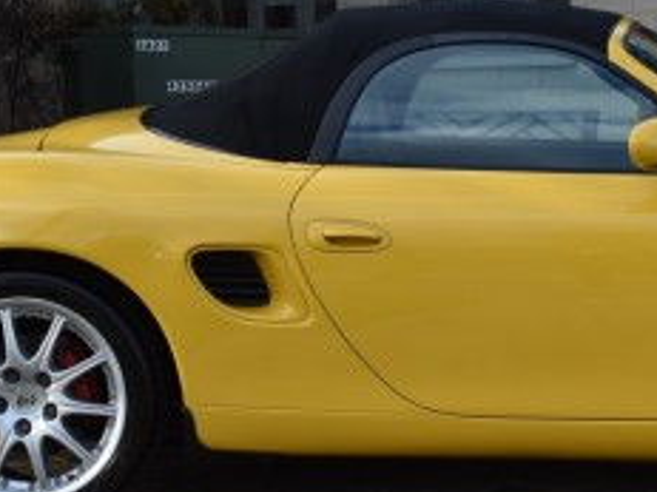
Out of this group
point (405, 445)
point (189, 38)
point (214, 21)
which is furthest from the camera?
point (214, 21)

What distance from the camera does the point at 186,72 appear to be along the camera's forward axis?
13760mm

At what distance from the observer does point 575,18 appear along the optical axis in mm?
6503

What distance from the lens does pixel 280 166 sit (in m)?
6.36

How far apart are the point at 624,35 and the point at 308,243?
44.6 inches

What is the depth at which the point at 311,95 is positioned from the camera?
6.46 metres

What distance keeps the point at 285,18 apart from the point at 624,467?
1037cm

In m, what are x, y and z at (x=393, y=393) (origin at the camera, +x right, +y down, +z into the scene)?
(0.18, 0.42, 6.22)

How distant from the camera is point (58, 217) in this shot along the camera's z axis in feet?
20.7

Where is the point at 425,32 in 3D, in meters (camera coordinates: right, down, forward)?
(0.29, -0.63, 6.49)

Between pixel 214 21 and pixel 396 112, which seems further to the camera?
pixel 214 21

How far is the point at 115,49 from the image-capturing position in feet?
44.6

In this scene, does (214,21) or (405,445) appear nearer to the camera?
(405,445)

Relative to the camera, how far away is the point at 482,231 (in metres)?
6.15

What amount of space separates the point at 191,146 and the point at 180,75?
730 centimetres

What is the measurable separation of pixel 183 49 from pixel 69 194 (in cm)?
747

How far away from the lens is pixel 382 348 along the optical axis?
244 inches

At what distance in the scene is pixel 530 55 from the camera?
21.0ft

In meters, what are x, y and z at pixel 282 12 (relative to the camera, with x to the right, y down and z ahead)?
(-0.35, -1.80, 17.19)

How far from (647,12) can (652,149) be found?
7.80 m

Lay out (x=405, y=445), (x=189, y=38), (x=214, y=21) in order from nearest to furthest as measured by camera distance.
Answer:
(x=405, y=445) → (x=189, y=38) → (x=214, y=21)

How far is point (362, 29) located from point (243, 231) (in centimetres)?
76

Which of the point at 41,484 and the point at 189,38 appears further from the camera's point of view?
the point at 189,38
